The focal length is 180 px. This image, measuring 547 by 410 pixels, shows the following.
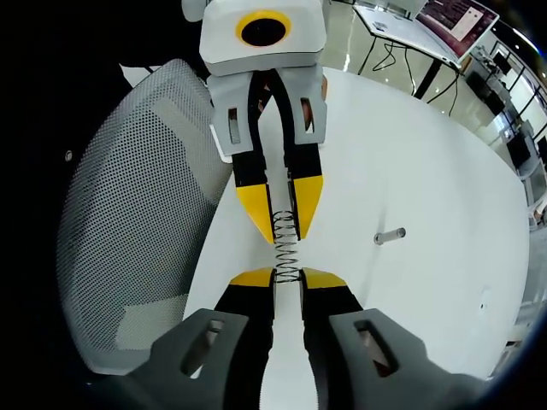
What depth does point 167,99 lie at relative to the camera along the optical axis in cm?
16.0

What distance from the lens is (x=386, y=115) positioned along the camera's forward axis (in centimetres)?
30.5

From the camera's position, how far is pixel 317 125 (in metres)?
0.115

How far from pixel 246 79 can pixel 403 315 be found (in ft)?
1.075

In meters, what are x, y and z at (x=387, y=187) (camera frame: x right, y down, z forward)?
(0.167, -0.013, 0.244)

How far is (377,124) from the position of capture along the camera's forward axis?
0.294 metres

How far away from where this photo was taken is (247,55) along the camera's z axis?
8.1 cm

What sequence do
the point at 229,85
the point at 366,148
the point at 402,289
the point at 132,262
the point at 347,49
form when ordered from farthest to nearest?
the point at 347,49
the point at 366,148
the point at 402,289
the point at 132,262
the point at 229,85

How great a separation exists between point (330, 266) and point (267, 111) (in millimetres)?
278

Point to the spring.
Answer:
(285, 240)

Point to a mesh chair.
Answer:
[128,214]

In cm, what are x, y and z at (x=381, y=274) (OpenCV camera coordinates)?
(13.7, 10.6, 19.7)

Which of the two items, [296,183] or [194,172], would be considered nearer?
[296,183]

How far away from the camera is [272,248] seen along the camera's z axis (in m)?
0.218

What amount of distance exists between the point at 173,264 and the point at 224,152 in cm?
19.1

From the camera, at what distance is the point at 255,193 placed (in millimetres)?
120

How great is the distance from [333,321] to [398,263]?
0.710 ft

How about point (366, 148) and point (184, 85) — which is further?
point (366, 148)

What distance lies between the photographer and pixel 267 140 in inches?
11.01
